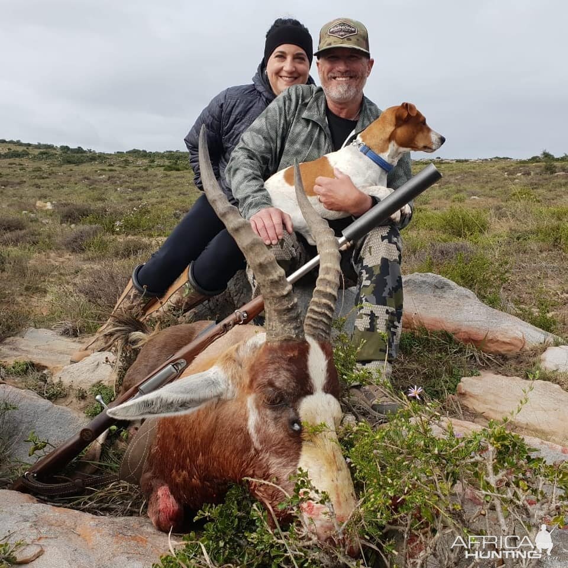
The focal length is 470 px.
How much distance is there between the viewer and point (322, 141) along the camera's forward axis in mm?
4496

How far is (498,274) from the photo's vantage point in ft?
22.8

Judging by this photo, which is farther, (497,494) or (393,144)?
(393,144)

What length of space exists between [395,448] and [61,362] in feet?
13.9

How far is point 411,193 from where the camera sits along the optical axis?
137 inches

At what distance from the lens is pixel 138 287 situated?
183 inches

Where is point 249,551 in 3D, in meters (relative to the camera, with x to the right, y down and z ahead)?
(-0.15, 1.18, 2.07)

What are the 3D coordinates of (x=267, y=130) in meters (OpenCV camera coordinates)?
(-0.15, -1.44, 4.40)

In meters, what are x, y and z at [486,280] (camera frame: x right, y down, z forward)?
(2.77, -0.05, 6.44)

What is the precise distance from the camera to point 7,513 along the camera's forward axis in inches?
94.3

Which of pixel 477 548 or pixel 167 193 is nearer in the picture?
pixel 477 548

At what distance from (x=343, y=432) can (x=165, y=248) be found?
304 centimetres

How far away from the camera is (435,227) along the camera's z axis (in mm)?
11406

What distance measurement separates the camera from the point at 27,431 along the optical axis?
11.9 feet

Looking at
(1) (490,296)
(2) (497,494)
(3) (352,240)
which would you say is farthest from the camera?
(1) (490,296)

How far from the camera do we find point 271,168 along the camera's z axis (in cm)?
464

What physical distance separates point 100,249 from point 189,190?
49.9ft

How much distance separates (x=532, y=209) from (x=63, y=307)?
1153cm

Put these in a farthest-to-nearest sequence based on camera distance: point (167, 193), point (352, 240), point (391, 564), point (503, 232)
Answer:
point (167, 193) > point (503, 232) > point (352, 240) > point (391, 564)

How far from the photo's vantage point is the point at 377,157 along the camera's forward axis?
4.31 m

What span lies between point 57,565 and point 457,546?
1.69m

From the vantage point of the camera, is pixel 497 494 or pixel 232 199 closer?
pixel 497 494

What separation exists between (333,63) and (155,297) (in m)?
2.78
